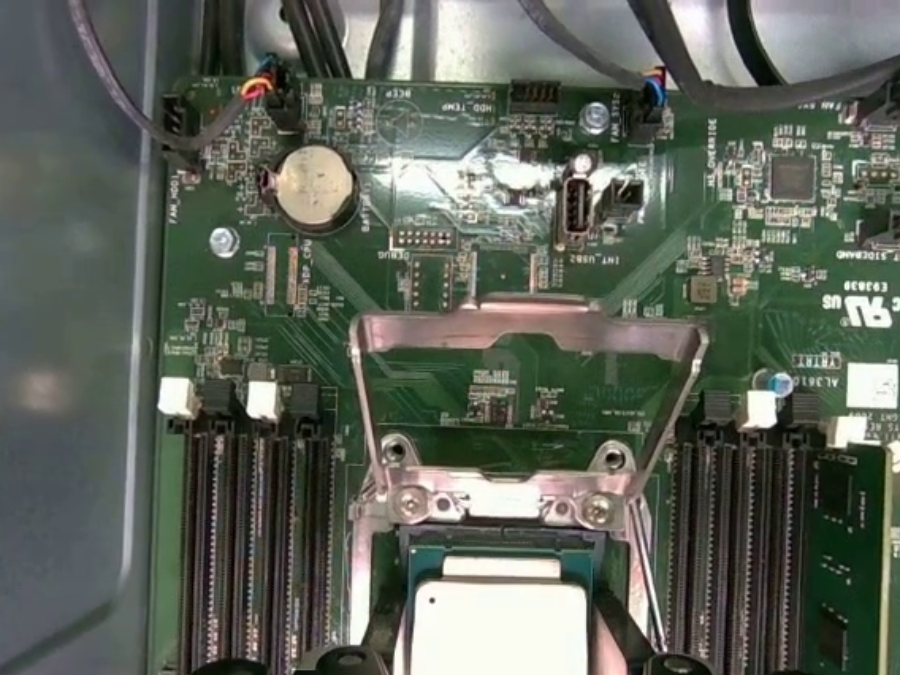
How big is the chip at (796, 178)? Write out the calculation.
Actual size: about 1.2 cm
Endpoints: (770, 178), (815, 178)
Apparent size = 815 - 770 = 45 px
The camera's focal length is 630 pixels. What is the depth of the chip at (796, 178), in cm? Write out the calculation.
Depth = focal length * actual size / apparent size = 630 * 1.2 / 45 = 16.8 cm
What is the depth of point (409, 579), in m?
0.153
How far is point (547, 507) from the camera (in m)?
0.155
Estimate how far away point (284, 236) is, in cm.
16.3
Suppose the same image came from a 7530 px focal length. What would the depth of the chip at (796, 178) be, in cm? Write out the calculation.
Depth = focal length * actual size / apparent size = 7530 * 1.2 / 45 = 200.8 cm
